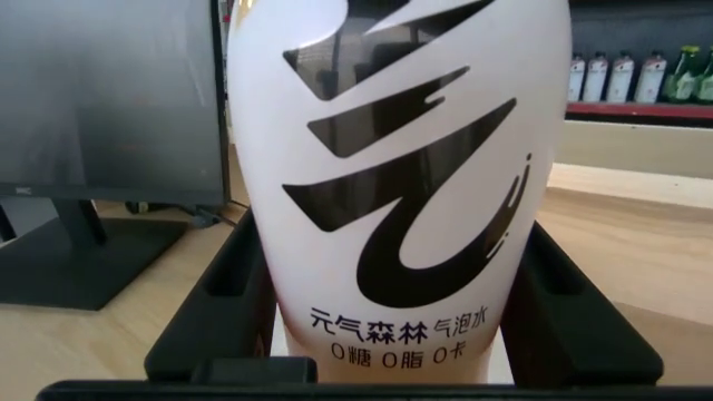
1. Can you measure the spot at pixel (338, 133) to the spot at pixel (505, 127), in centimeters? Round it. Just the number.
3
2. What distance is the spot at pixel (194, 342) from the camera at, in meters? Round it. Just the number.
0.07
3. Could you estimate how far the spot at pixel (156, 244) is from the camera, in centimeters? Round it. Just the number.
50
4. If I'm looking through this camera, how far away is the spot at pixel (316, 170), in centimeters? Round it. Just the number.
6
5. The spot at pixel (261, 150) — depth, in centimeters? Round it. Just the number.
6
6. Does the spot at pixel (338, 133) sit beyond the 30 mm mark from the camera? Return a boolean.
true
